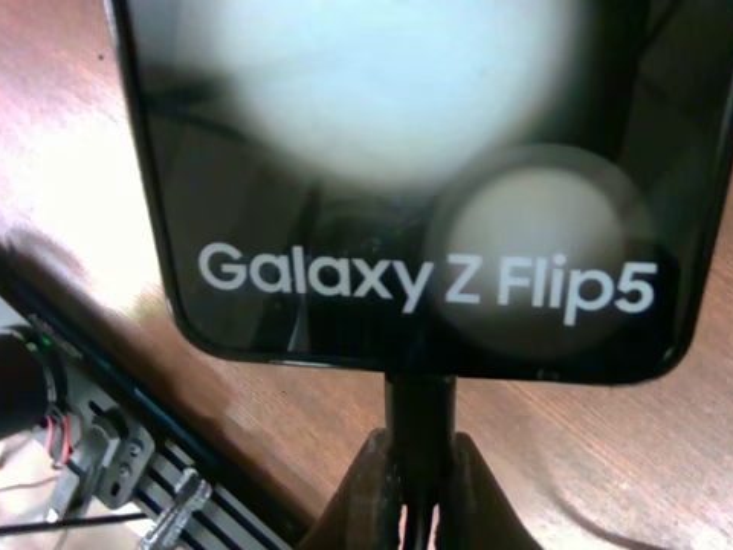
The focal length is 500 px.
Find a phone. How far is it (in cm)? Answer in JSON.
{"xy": [439, 167], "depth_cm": 5.8}
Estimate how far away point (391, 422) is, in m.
0.081
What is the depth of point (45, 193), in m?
0.330
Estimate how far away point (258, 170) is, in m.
0.060
